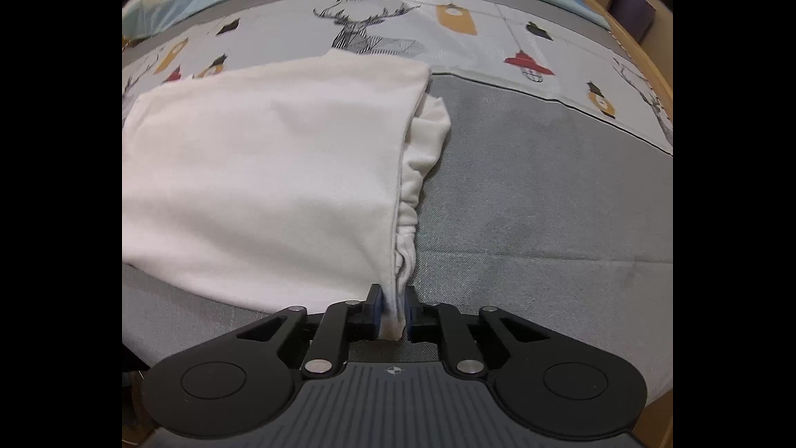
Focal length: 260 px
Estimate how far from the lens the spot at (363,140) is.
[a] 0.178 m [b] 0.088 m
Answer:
[a] 0.178 m
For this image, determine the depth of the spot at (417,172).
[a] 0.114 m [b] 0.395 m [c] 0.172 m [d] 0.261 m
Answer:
[c] 0.172 m
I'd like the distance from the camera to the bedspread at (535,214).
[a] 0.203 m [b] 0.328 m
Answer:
[a] 0.203 m
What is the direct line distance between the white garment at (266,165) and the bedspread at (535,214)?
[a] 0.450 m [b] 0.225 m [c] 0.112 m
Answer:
[b] 0.225 m
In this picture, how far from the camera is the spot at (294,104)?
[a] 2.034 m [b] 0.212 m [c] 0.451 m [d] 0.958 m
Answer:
[b] 0.212 m
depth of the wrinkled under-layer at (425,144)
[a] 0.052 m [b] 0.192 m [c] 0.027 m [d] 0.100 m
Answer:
[b] 0.192 m
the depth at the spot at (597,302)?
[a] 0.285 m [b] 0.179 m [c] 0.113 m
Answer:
[b] 0.179 m
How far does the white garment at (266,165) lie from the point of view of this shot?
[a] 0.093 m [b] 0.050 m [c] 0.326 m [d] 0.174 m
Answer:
[d] 0.174 m
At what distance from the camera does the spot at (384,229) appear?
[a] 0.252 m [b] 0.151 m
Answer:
[b] 0.151 m
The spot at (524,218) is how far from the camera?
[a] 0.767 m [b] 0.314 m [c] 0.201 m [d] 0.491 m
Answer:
[c] 0.201 m
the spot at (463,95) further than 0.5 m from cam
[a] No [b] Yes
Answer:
[a] No
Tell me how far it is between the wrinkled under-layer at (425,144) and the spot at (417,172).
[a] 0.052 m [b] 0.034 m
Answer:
[b] 0.034 m
